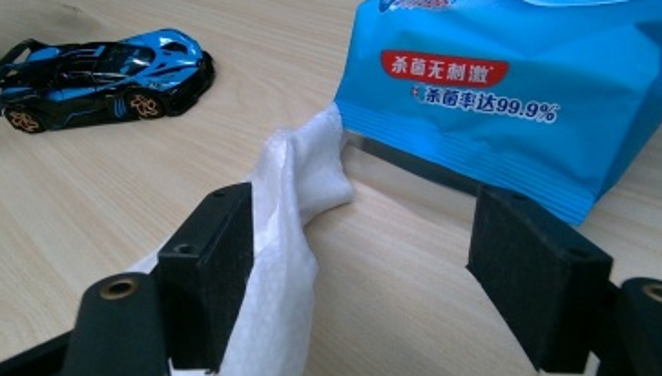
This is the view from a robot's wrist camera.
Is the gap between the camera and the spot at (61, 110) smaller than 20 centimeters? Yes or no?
No

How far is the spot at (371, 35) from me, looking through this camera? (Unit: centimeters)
16.0 centimeters, roughly.

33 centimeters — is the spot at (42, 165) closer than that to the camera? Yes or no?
Yes

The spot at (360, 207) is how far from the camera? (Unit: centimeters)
It's roughly 17.6 centimeters from the lens.

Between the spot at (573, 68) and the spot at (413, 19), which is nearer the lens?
The spot at (573, 68).

